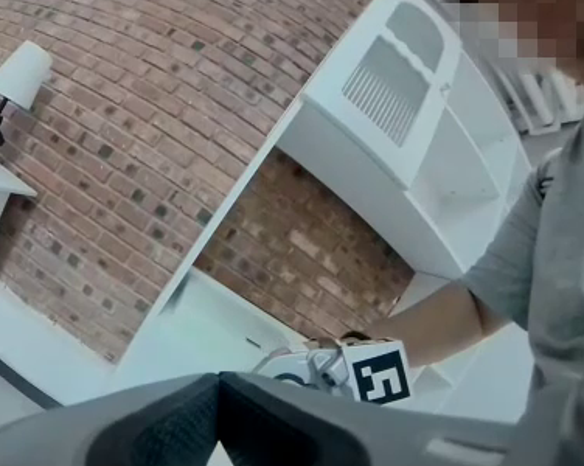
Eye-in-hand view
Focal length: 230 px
### Where along the depth axis is pixel [336, 358], counting from the camera? In centimetres, please. Reply in plain English.
Measured from the camera, pixel [336, 358] is 23.7 centimetres away.

### Determine whether pixel [316, 50] is positioned farther from the camera than pixel [165, 132]. (yes/no)
yes

### For this photo, is pixel [118, 135] or pixel [412, 247] closer to the camera? Reply in plain English.
Of pixel [118, 135] and pixel [412, 247], the lower depth value goes to pixel [118, 135].

